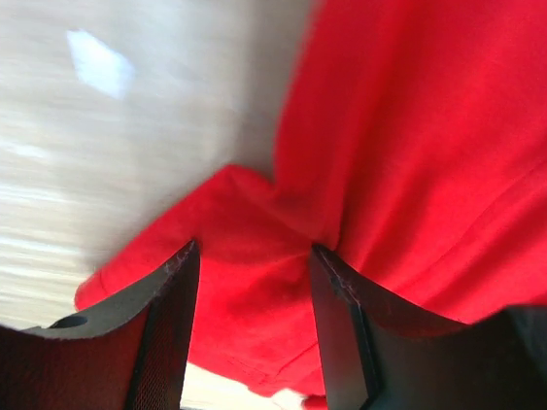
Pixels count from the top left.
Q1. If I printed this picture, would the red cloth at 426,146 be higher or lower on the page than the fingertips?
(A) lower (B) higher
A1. B

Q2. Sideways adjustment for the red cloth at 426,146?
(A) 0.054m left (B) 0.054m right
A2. B

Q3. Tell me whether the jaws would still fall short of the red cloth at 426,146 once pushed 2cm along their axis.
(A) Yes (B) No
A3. B

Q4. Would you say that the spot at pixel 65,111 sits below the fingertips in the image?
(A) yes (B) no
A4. B

